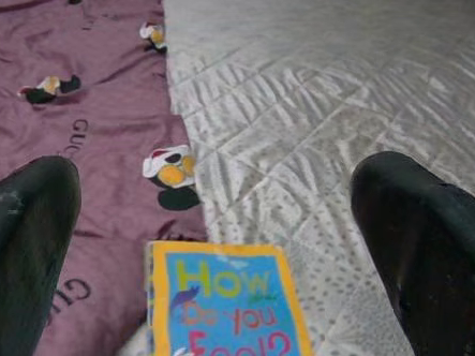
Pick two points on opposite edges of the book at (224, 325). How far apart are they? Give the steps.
Physical size ≈ 15.6 cm
Edge pixels: (150, 326), (304, 324)
Size in the image = √((304 − 150)² + (326 − 324)²) = 154 px
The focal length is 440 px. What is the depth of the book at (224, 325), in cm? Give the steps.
Depth = focal length × physical size ÷ size in the image = 440 × 15.6 ÷ 154 = 44.6 cm
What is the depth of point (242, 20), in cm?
111.1
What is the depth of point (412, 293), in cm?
7.9
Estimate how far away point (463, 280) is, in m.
0.064
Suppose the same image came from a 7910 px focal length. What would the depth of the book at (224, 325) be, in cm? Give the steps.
Depth = focal length × physical size ÷ size in the image = 7910 × 15.6 ÷ 154 = 801.3 cm
